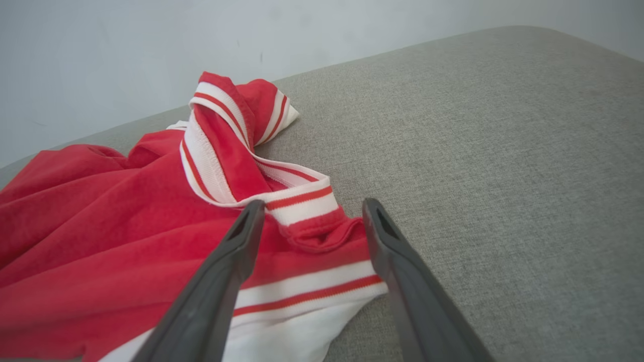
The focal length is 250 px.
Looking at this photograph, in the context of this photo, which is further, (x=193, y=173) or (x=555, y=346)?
(x=193, y=173)

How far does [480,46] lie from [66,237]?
409mm

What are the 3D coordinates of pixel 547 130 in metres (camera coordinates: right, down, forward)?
(0.149, -0.033, 0.158)

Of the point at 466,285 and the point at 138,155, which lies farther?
the point at 138,155

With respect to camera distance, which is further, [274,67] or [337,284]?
[274,67]

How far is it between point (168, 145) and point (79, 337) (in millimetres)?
123

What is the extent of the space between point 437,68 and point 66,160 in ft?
1.082

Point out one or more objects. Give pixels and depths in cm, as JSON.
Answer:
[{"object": "garment", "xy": [101, 211], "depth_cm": 14.5}]

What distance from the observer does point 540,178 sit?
0.135m

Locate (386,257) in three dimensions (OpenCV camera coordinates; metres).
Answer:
(0.020, 0.023, 0.075)

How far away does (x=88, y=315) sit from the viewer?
0.376 feet

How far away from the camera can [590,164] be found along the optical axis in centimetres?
13.4

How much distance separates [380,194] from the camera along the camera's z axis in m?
0.151

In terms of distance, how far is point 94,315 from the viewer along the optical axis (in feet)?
0.378

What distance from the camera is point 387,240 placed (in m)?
0.080

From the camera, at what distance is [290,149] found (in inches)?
7.83

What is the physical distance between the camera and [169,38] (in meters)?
0.426

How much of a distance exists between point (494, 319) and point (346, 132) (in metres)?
0.147
